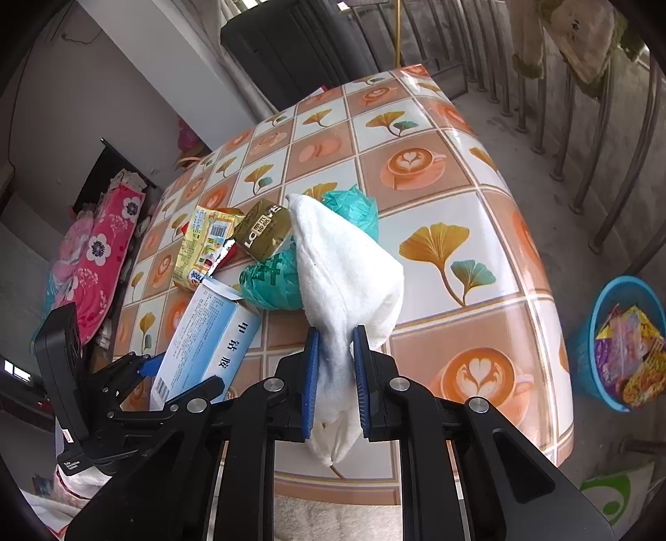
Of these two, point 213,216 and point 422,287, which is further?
point 213,216

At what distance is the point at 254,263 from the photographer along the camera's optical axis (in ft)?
0.775

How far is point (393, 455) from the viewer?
0.115 meters

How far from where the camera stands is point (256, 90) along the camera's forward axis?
91.8cm

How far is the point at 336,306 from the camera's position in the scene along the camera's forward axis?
115 millimetres

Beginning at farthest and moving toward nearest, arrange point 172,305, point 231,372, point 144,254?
point 144,254, point 172,305, point 231,372

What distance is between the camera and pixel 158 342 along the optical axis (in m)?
0.251

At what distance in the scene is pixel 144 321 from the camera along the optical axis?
290 mm

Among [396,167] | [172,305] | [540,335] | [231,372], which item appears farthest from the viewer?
[172,305]

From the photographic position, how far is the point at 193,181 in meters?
0.463

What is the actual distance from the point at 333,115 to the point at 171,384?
1.254 ft

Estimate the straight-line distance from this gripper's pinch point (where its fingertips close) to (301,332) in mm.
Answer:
58

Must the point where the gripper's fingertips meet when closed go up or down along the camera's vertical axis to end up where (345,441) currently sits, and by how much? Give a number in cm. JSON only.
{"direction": "down", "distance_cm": 5.3}

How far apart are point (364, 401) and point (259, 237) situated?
168mm

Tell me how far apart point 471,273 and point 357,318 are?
81mm

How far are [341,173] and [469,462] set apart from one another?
0.253 metres

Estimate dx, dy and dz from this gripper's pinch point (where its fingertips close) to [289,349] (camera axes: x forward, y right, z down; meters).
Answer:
(0.047, -0.038, 0.019)

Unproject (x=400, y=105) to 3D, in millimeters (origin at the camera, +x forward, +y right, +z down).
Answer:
(269, 77, -212)

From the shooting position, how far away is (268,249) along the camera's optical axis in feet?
0.639

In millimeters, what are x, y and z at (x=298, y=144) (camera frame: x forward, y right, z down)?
(323, -59, -179)

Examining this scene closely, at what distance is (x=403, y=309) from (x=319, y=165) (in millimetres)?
196

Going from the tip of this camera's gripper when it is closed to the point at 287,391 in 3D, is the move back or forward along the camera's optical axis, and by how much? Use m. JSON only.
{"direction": "back", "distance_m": 0.056}

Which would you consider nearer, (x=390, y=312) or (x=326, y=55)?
(x=390, y=312)

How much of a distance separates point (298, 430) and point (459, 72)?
146.3 cm

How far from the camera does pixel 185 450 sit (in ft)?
0.145

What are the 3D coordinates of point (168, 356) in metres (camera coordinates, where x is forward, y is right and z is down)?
(0.161, -0.136, 0.066)

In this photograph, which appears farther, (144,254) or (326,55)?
(326,55)
